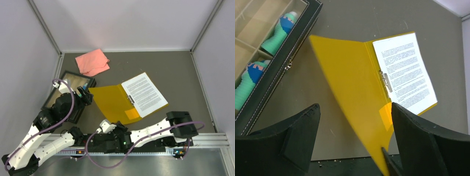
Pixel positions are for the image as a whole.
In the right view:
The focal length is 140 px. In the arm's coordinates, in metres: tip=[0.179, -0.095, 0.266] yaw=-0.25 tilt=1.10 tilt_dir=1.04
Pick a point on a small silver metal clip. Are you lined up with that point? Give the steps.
Small silver metal clip: pixel (385, 81)
Going straight down, the gripper lands at: (309, 109)
Error right in the picture ≈ 0.247 m
Error up in the picture ≈ 0.098 m
Picture right, in the arm's axes = (cos(yaw), sin(yaw)) = (cos(-0.25), sin(-0.25)) = (0.969, -0.247)
Picture up, in the arm's axes = (-sin(yaw), cos(yaw)) = (0.247, 0.969)
Move = error right × picture right + error up × picture up = 0.247 × (0.969, -0.247) + 0.098 × (0.247, 0.969) = (0.264, 0.034) m
Target = tip + move = (0.179, -0.095) + (0.264, 0.034) = (0.443, -0.061) m
Distance to move = √(0.264² + 0.034²) = 0.266 m
Lined up (within 0.02 m)? 0.266 ≥ 0.02, so no
